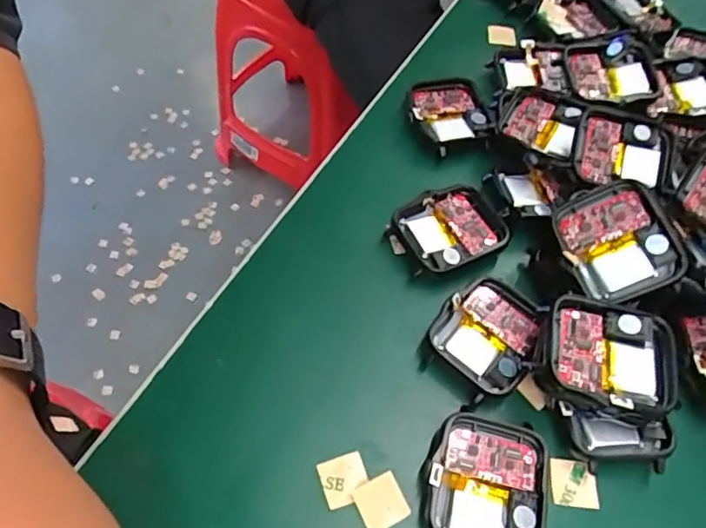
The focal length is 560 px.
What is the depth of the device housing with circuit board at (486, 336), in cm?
21.2
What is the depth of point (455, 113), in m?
0.27
